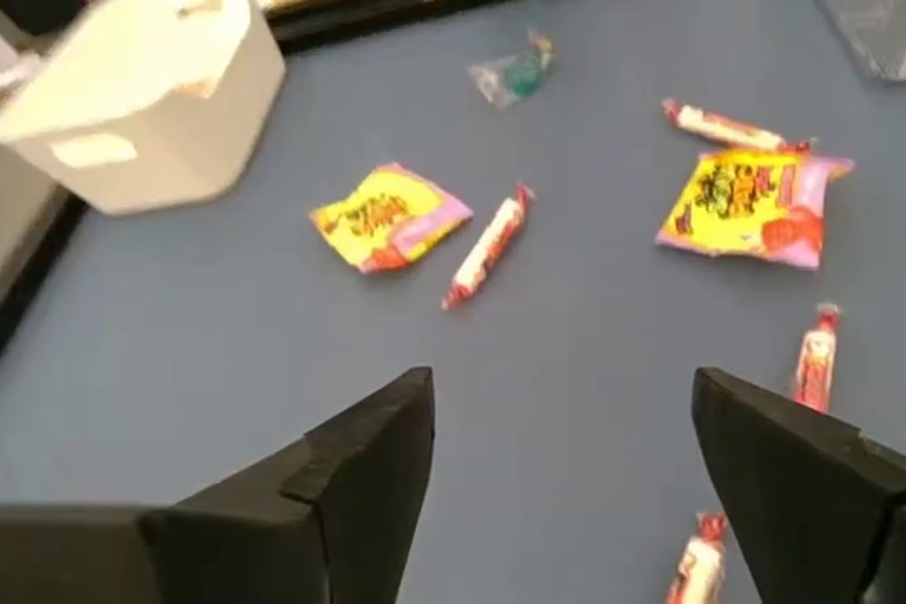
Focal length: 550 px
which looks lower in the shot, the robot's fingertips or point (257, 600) Point (257, 600)
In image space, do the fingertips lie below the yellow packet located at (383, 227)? Yes
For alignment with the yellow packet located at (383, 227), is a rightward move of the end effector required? No
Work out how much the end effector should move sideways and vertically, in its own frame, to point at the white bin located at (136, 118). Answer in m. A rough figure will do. Left by 0.25 metres, then up by 0.05 metres
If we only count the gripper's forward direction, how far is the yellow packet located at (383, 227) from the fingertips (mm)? Approx. 223 millimetres
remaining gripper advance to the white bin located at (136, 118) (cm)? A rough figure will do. Approx. 26 centimetres
